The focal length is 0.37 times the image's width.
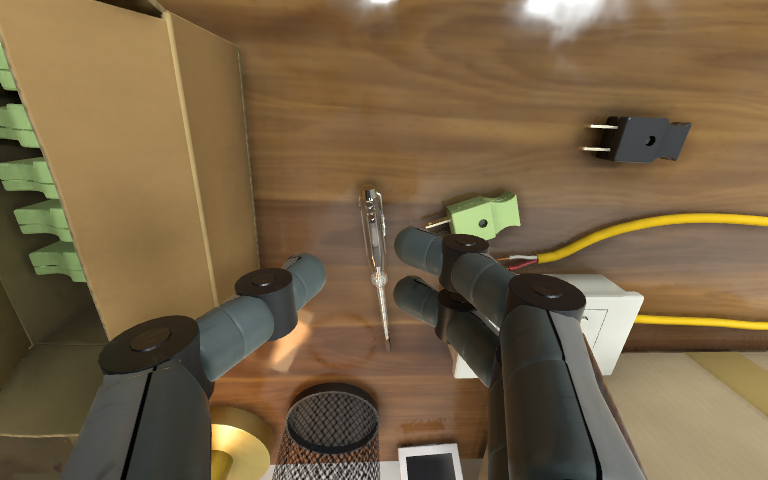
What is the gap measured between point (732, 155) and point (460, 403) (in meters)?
0.27

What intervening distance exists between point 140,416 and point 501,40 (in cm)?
21.0

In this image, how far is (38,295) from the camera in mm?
154

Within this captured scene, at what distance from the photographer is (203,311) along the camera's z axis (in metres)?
0.14

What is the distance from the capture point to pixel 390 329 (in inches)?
9.41

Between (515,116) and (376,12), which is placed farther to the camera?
(515,116)

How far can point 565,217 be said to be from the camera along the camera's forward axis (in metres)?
0.21

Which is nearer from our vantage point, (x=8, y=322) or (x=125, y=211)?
(x=125, y=211)

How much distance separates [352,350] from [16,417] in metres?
0.18

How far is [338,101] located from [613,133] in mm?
163

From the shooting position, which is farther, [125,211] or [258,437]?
[258,437]

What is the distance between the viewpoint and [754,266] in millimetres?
234

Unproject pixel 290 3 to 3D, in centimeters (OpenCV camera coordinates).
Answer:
(-4.8, -12.0, 15.4)

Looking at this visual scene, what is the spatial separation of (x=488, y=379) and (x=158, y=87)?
14.5 cm

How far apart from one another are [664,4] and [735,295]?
23.2 cm

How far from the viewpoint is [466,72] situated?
17.1 cm

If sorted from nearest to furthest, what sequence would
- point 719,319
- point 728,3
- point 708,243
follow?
point 728,3 → point 708,243 → point 719,319

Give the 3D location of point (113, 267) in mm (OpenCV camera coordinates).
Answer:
(-94, 10, 106)

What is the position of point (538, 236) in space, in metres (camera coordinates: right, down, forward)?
(0.109, -0.002, 0.214)

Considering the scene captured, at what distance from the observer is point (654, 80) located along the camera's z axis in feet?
0.58

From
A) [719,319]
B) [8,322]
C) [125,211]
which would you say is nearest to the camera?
[125,211]

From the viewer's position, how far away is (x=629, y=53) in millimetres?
171

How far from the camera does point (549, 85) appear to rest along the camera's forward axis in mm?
176
